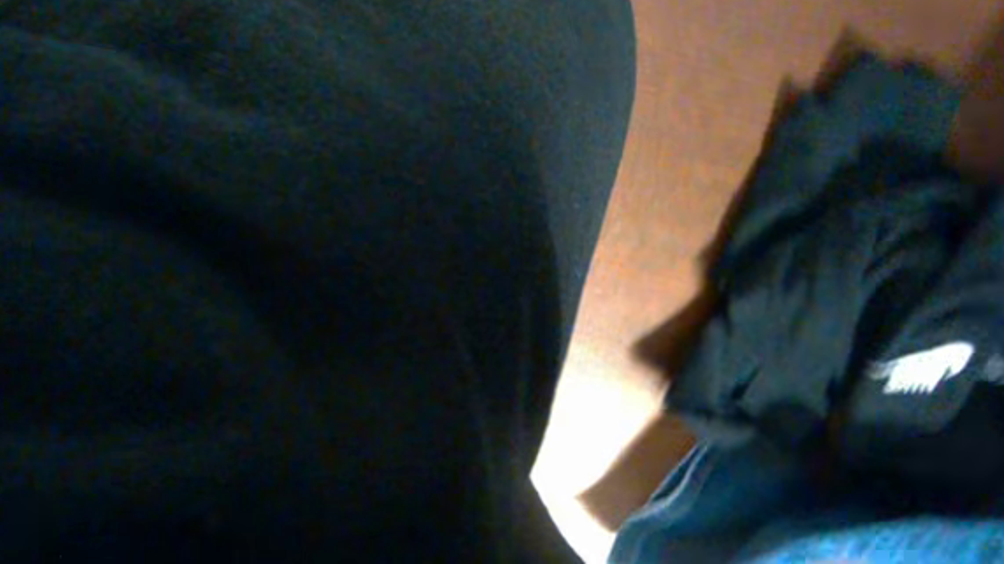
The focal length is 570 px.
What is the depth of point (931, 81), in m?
0.35
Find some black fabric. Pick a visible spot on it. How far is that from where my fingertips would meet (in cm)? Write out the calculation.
Where the fingertips would meet: at (447, 455), depth ≈ 9.5 cm
Black fabric: at (865, 271), depth ≈ 31.0 cm
Ahead = object depth - fingertip depth = 31.0 - 9.5 = 21.5 cm
Right of the fingertips ≈ 22.9 cm
Down from the fingertips ≈ -2.1 cm
Total distance = √(ahead² + right² + down²) = √(21.5² + 22.9² + (-2.1)²) = 31.5 cm
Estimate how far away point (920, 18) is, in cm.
35.2
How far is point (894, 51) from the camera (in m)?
0.35
